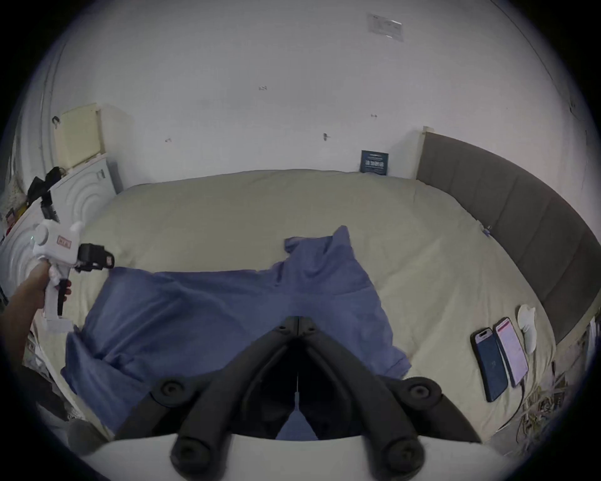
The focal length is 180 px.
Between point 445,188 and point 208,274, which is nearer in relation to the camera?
point 208,274

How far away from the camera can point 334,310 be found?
247 mm

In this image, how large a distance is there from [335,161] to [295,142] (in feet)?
0.834

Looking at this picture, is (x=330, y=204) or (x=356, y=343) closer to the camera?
(x=356, y=343)

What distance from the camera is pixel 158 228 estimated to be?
43.8cm

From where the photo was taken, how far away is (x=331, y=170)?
0.920 m

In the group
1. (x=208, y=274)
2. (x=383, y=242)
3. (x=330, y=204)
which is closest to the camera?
(x=208, y=274)

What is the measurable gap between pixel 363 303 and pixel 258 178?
712 mm

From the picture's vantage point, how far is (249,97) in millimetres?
718

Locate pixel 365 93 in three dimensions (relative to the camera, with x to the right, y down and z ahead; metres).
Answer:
(0.351, -0.792, 0.701)

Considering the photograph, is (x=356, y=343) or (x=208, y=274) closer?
(x=356, y=343)

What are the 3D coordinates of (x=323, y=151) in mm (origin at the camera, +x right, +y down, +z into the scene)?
(130, -502, 913)

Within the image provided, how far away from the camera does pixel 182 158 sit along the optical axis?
0.886 m

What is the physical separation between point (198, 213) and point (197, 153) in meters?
0.648

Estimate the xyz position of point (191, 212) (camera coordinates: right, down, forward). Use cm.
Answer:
(-36.2, -9.4, 51.5)

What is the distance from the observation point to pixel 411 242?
391 millimetres

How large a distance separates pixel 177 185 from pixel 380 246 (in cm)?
101.5

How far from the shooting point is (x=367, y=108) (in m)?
0.752

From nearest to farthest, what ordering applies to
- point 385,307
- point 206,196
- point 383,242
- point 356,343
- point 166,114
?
point 356,343, point 385,307, point 383,242, point 206,196, point 166,114

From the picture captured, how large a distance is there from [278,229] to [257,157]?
2.246 feet

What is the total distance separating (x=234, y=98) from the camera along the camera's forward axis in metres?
0.712

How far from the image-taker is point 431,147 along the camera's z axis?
2.331 feet

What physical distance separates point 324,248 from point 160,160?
124.9 centimetres
